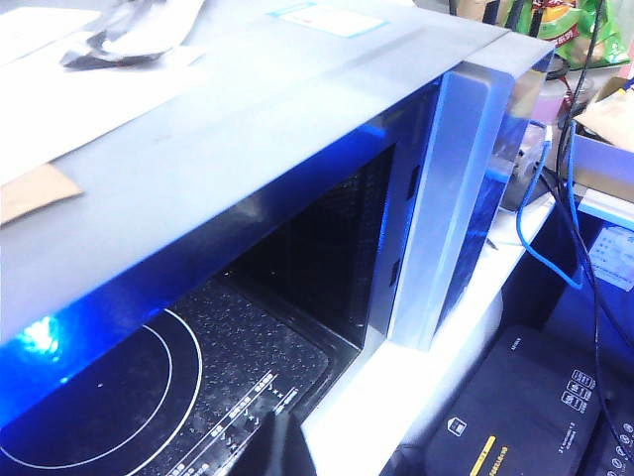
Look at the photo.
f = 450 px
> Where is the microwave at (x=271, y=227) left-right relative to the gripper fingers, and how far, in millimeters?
left 11
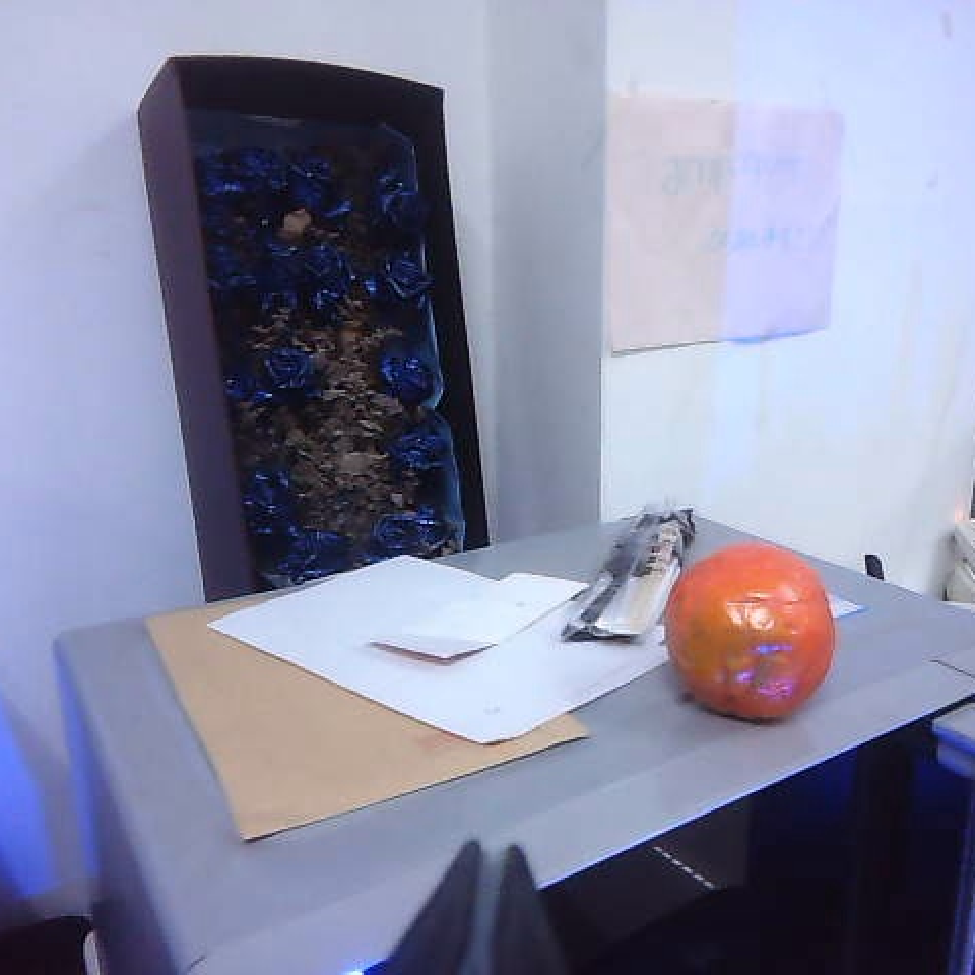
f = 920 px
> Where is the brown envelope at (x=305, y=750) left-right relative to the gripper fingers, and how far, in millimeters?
left 106
